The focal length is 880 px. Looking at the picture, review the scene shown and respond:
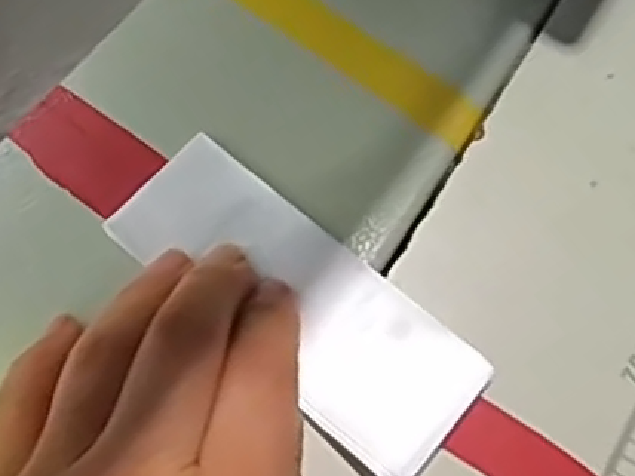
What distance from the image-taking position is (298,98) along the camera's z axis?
0.280m

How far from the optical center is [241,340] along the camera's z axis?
0.218 m

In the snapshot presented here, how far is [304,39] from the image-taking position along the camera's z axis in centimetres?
28.4

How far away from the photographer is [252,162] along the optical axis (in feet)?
0.889

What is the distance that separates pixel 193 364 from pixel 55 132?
9.9 centimetres

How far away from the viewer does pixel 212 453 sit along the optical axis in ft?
0.644

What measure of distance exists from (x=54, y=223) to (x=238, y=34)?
0.281 feet

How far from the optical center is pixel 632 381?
0.259 m

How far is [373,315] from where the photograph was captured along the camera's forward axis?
0.824 ft

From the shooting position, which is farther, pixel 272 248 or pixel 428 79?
pixel 428 79

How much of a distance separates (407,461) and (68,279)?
10.5 centimetres

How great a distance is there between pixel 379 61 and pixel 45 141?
10.9 centimetres

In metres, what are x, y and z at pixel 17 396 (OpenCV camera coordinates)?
(-0.075, 0.039, 0.219)

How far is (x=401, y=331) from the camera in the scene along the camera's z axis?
0.250 m

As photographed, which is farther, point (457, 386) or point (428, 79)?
point (428, 79)

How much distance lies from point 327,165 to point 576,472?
0.358 feet

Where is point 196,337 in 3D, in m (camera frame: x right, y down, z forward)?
(-0.029, 0.023, 0.211)

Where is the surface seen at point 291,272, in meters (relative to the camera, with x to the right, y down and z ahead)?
(-0.008, 0.009, 0.254)

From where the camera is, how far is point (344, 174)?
272 millimetres

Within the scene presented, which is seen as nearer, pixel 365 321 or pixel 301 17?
pixel 365 321

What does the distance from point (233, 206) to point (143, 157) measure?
3.3 cm
